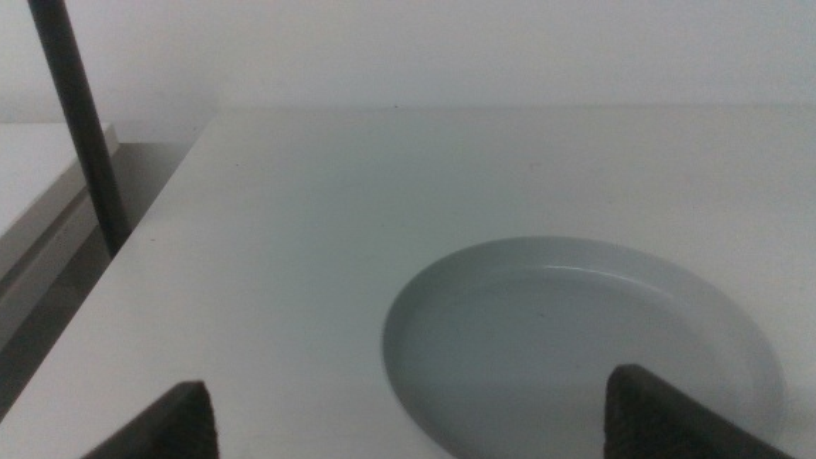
Input: aim check on the blue-grey bowl located at <580, 360>, tolerance 5 centimetres
Output: no
Input: How far does the hand need to go straight ahead to be even with the dark pole located at <77, 119>?
Output: 30.7 centimetres
Input: Which way and how far, horizontally and vertically, to line the fingers up with the dark pole located at <77, 119>?
Output: 20.1 centimetres left; 0.1 centimetres up
Input: would 29 centimetres of forward travel leave the gripper short of the blue-grey bowl located at <580, 360>
Output: no
